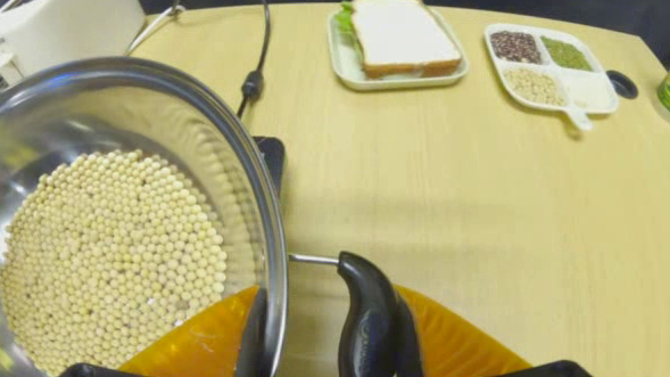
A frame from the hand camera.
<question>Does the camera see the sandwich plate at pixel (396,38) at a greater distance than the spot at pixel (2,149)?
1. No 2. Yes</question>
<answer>2.</answer>
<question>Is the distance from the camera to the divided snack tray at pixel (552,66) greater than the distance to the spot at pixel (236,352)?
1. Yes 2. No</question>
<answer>1.</answer>
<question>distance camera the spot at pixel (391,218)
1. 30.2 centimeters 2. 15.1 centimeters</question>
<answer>1.</answer>
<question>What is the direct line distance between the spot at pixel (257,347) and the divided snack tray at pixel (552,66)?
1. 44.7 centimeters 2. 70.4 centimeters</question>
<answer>1.</answer>
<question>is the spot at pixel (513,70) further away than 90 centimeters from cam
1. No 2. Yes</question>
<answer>1.</answer>
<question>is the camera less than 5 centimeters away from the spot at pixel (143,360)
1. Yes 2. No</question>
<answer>2.</answer>
